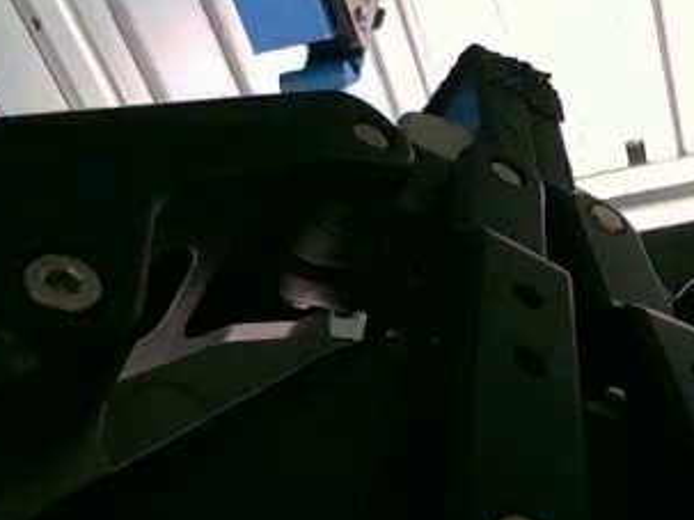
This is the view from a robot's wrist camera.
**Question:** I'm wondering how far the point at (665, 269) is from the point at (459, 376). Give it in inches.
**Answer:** Just about 56.0 inches.

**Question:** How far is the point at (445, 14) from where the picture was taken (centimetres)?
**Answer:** Roughly 36.9 centimetres.

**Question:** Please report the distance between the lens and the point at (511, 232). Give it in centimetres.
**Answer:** Roughly 10.7 centimetres from the viewpoint.

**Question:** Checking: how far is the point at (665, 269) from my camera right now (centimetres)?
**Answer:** Roughly 141.4 centimetres from the viewpoint.

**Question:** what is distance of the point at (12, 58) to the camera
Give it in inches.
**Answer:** Looks like 16.2 inches.

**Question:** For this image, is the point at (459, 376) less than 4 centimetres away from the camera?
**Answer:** Nope

